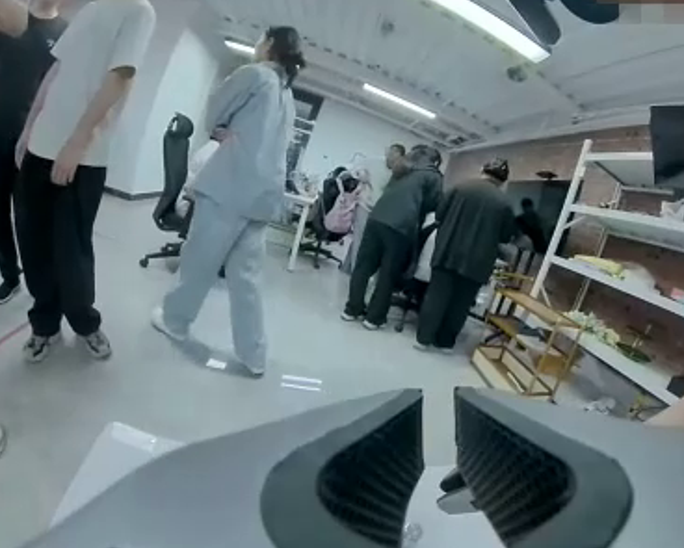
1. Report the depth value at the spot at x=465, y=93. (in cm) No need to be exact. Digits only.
318
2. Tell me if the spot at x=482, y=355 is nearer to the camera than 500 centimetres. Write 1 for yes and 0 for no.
1
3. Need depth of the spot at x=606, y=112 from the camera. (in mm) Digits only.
1599
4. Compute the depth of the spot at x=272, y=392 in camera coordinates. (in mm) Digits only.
1355
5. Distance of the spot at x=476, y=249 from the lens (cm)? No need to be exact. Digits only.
166
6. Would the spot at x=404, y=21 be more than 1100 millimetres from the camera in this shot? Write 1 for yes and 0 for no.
1
